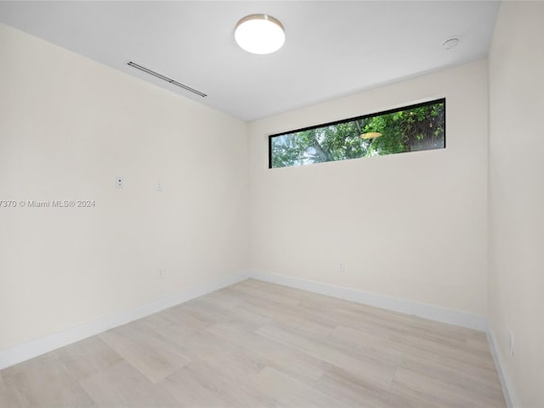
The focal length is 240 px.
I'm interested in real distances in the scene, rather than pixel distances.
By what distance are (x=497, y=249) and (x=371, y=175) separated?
55.2 inches

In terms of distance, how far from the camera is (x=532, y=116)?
105cm

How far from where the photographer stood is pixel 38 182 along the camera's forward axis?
82.8 inches

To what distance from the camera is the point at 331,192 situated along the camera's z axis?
10.6 ft

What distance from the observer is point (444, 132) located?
250cm

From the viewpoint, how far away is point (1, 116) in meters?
1.94

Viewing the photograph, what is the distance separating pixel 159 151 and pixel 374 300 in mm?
3141

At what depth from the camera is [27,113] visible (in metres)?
2.06

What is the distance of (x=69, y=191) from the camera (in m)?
2.27

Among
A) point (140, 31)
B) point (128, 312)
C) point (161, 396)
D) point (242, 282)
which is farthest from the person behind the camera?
point (242, 282)

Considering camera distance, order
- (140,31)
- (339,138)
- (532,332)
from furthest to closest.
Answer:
1. (339,138)
2. (140,31)
3. (532,332)

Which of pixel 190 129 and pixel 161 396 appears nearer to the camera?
pixel 161 396

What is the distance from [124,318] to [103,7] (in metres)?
2.75

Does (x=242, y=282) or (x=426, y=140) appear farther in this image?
(x=242, y=282)

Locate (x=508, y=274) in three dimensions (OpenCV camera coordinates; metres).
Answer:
(1.48, 0.44, 1.46)

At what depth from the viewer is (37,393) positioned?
1630mm

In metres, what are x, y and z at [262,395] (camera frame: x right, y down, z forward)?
(-0.05, 1.23, 1.57)

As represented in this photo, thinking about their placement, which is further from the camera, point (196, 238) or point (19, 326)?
point (196, 238)

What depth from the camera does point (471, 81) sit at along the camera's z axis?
7.63 feet

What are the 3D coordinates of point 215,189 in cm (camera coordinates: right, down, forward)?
(-84, -22, 363)

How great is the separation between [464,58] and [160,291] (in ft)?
13.3

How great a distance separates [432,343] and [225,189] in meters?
3.10

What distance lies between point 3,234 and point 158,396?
1716 mm
